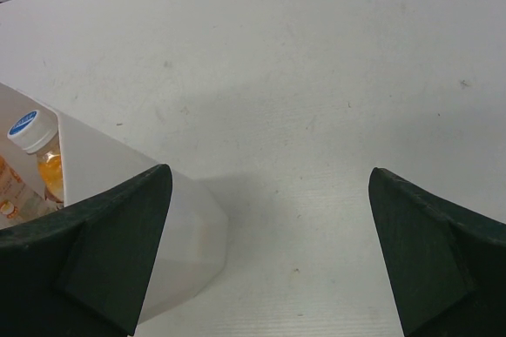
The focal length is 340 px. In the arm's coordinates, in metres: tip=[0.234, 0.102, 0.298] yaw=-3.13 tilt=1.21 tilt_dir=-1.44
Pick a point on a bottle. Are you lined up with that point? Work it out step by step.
Bottle: pixel (33, 132)
Going straight down, the gripper lands at: (348, 220)
Gap right in the picture ~ -0.200 m
Gap up in the picture ~ 0.050 m
Picture right, in the arm's axes = (cos(yaw), sin(yaw)) = (cos(-3.13), sin(-3.13)) = (-1.000, -0.012)
Picture up, in the arm's axes = (-sin(yaw), cos(yaw)) = (0.012, -1.000)
Move = gap right * picture right + gap up * picture up = -0.200 * (-1.000, -0.012) + 0.050 * (0.012, -1.000) = (0.201, -0.048) m
New position = tip + move = (0.234, 0.102) + (0.201, -0.048) = (0.435, 0.054) m
Length of the move = sqrt(0.201**2 + (-0.048)**2) = 0.207 m
Lined up (within 0.02 m)? 0.207 >= 0.02, so no
